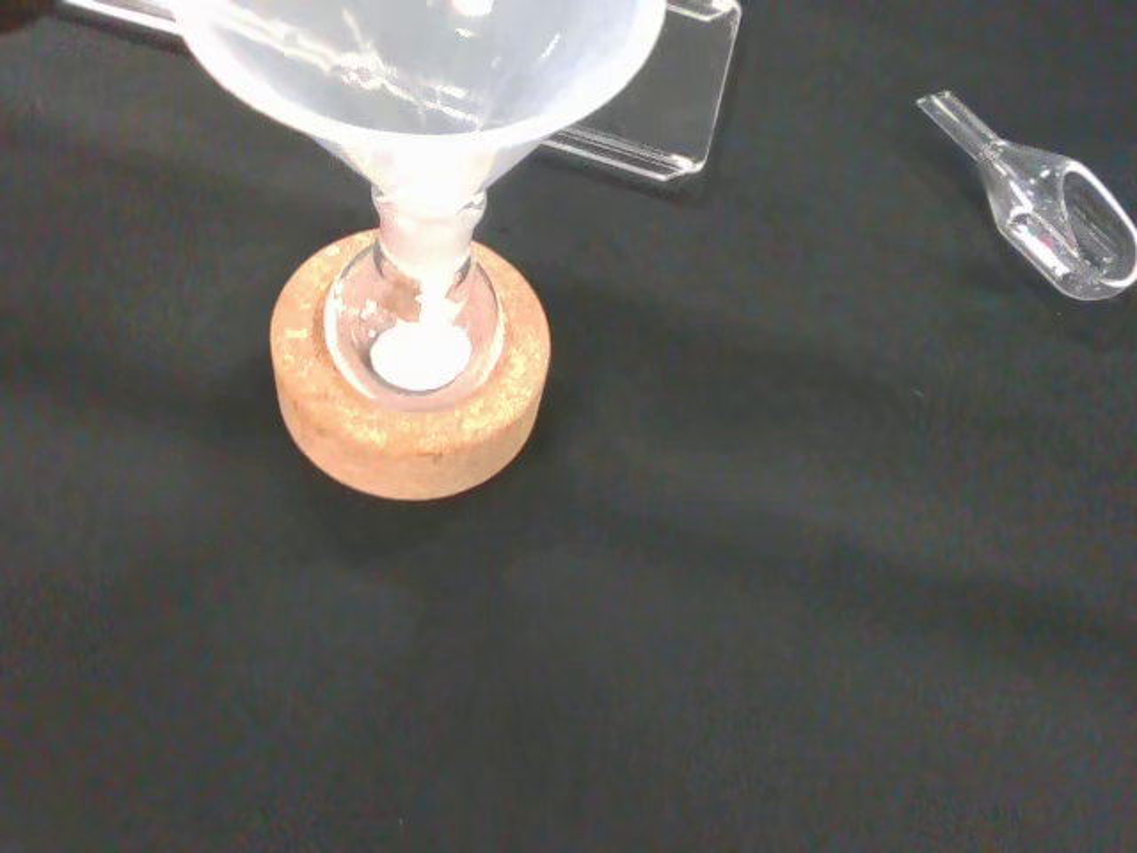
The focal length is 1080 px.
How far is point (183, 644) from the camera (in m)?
0.283
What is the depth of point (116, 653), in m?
0.279
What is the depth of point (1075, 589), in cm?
34.1
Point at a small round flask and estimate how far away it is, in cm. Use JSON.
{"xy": [420, 334], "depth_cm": 29.6}
